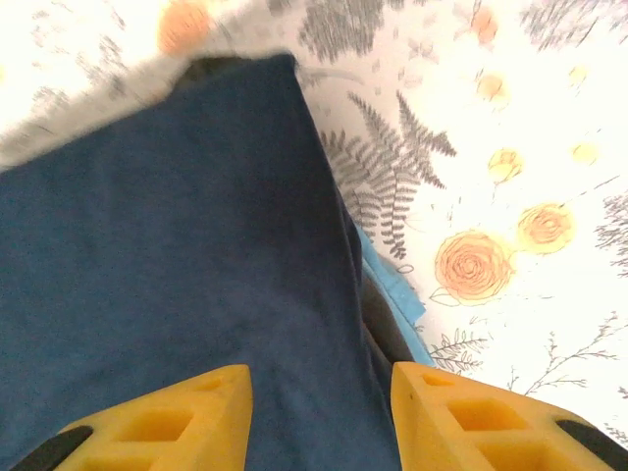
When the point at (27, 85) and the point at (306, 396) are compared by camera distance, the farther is the point at (27, 85).
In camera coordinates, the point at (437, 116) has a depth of 214 mm.
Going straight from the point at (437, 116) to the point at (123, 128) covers 160 mm.
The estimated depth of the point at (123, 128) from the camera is 157 mm.
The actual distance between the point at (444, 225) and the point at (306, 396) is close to 120 mm.
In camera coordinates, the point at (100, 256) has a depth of 160 mm.
